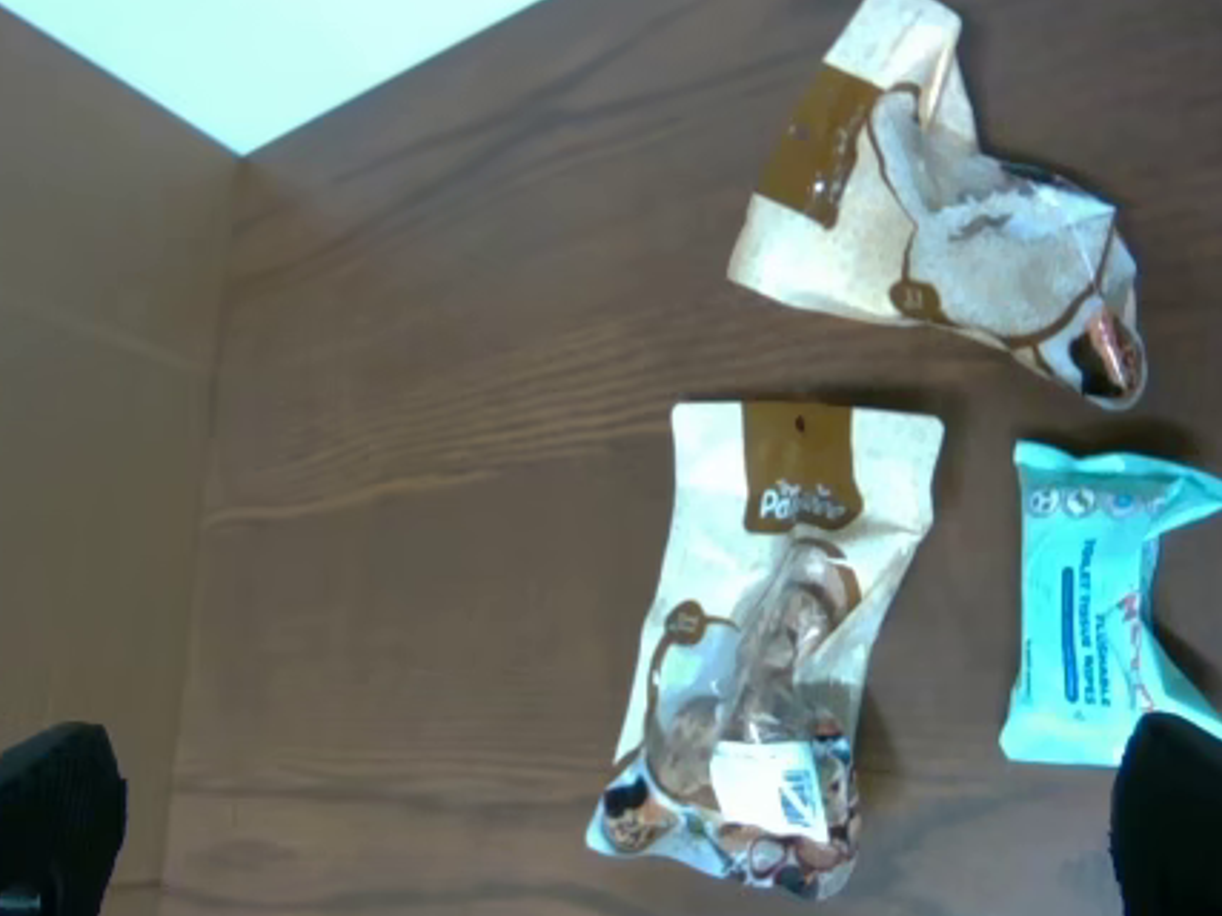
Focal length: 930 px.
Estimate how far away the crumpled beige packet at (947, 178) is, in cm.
42.0
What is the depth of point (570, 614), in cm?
51.5
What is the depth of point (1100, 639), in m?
0.33
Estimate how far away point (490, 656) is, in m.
0.54
